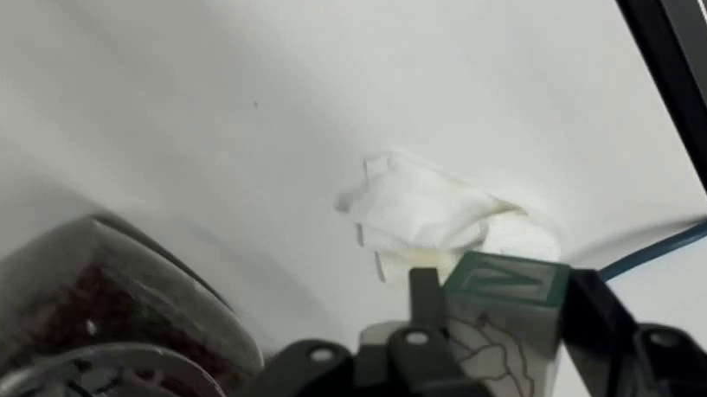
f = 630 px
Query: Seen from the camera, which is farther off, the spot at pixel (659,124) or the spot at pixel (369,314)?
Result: The spot at pixel (369,314).
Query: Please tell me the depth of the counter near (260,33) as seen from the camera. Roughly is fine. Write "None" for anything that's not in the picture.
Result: 12 in.
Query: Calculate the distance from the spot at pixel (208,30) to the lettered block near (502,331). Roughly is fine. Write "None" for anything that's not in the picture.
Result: 9 in.
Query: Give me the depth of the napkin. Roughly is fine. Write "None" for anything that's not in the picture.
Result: 14 in.
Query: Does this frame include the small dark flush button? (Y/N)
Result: N.
